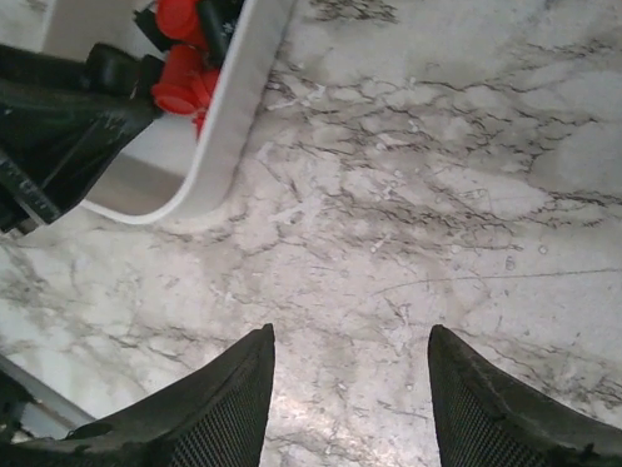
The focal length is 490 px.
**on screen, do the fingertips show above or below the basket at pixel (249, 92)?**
Below.

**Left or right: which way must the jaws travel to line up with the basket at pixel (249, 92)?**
Left.

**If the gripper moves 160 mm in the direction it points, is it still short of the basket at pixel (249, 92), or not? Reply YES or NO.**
YES.

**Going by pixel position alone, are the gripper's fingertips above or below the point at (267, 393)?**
Above.

